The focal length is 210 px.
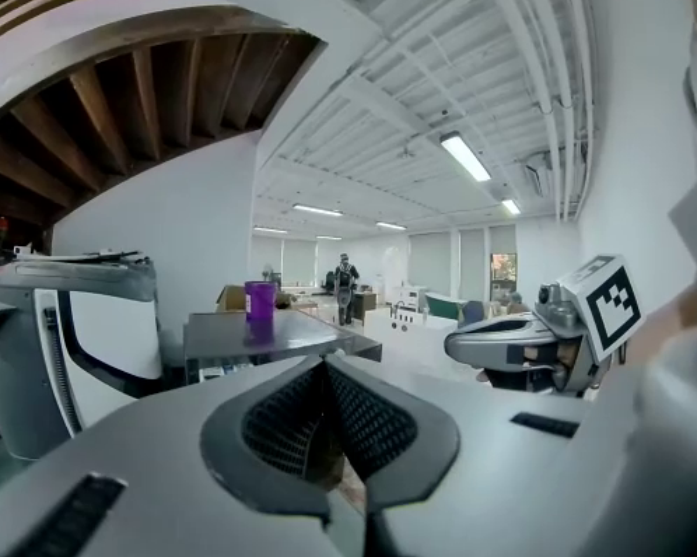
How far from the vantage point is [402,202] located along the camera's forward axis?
4.329 m

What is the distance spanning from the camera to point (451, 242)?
18.385 ft

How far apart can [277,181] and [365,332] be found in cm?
331.1

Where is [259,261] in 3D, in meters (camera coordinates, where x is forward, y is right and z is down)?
(5.887, -2.628, -0.482)

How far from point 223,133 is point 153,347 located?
6.300ft

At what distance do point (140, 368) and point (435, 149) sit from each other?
285.7 centimetres

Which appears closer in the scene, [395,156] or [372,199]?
[395,156]

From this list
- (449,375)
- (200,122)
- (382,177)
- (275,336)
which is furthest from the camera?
(382,177)

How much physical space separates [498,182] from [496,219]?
205.7 centimetres

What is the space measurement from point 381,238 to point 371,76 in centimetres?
540.6

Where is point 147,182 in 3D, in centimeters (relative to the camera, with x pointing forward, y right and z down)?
(116.2, -164.7, -75.0)

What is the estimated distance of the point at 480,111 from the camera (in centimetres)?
153.0

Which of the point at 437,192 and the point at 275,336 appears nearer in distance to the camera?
the point at 275,336

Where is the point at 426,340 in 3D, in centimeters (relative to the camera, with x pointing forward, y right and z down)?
(313.5, 116.8, 94.6)

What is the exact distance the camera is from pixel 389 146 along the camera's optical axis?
2.319m

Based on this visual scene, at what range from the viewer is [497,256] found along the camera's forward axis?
5.088 metres

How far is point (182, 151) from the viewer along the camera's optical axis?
1289 millimetres

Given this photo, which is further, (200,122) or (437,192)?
(437,192)

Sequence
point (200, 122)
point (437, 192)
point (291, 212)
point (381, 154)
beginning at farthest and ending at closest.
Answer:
1. point (291, 212)
2. point (437, 192)
3. point (381, 154)
4. point (200, 122)

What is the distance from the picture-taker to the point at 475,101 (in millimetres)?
1416

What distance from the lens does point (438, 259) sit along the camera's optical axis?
5.917 meters

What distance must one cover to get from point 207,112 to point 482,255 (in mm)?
6318

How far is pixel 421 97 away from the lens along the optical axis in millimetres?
1497
